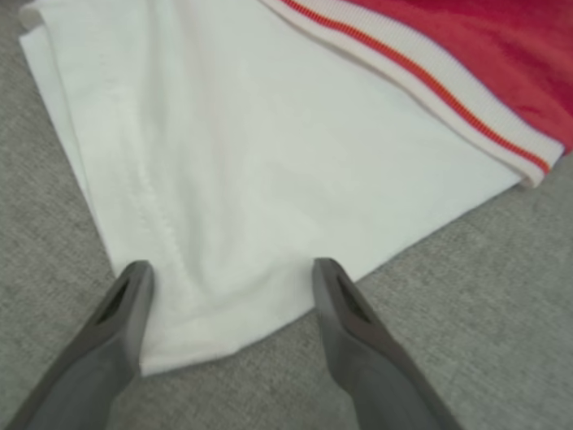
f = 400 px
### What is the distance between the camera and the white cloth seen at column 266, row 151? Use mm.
roughly 114 millimeters

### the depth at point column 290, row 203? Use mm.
roughly 112 millimeters

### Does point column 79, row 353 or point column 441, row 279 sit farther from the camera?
point column 441, row 279

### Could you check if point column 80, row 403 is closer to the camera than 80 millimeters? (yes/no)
yes

